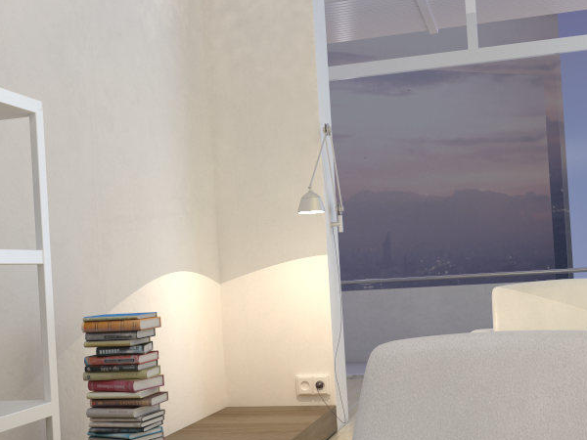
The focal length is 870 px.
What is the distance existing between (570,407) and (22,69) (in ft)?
9.11

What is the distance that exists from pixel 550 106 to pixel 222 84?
1069cm

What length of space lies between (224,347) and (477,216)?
8.90m

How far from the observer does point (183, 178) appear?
198 inches

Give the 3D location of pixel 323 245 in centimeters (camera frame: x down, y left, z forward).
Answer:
(16, -18, 534)

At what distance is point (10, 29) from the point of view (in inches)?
134

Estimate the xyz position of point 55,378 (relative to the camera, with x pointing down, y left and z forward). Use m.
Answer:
(0.49, 0.73, 2.64)

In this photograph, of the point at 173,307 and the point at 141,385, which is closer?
the point at 141,385

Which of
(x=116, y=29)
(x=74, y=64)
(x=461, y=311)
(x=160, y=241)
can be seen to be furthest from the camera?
(x=461, y=311)

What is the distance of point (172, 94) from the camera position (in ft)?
16.3

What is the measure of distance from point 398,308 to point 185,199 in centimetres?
434

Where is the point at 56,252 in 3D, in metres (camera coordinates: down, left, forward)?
(0.14, 0.99, 3.59)

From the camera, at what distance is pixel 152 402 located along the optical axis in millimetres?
3289

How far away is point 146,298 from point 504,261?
405 inches

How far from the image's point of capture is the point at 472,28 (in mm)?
7730

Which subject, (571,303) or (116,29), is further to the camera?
(571,303)

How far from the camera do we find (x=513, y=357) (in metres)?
1.38

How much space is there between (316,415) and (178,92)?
2029 millimetres

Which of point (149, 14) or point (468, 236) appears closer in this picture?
point (149, 14)

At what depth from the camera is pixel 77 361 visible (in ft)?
12.1

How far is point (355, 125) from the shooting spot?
12871mm

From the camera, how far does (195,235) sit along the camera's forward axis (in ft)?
16.9

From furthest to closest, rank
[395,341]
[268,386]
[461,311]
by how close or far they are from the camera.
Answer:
[461,311] > [268,386] > [395,341]
